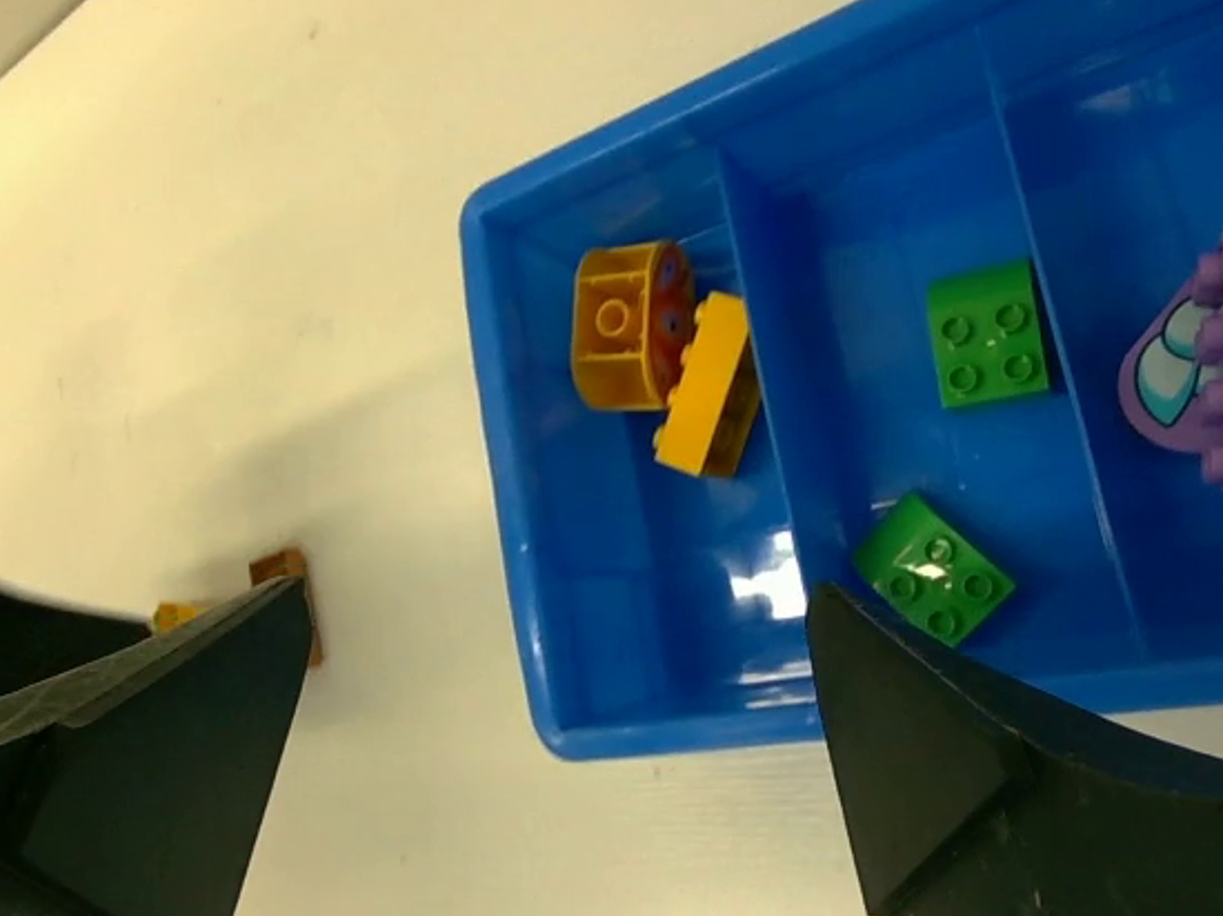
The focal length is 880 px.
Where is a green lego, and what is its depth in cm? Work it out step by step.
Position in the image: (932, 574)
Opposite edges: (878, 527), (981, 619)
Span in the image = √((981 − 878)² + (619 − 527)²) = 138 px
True span ≈ 4.3 cm
Depth = focal length × true span / span in the image = 880 × 4.3 / 138 = 27.4 cm
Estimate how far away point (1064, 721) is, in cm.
8.7
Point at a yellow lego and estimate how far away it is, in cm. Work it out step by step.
Position in the image: (630, 290)
Opposite edges: (632, 245), (632, 410)
Span in the image = 410 − 245 = 165 px
True span ≈ 6.2 cm
Depth = focal length × true span / span in the image = 880 × 6.2 / 165 = 33.1 cm
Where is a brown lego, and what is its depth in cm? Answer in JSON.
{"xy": [290, 561], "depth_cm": 45.3}
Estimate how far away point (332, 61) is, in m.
0.473
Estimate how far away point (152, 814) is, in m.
0.098
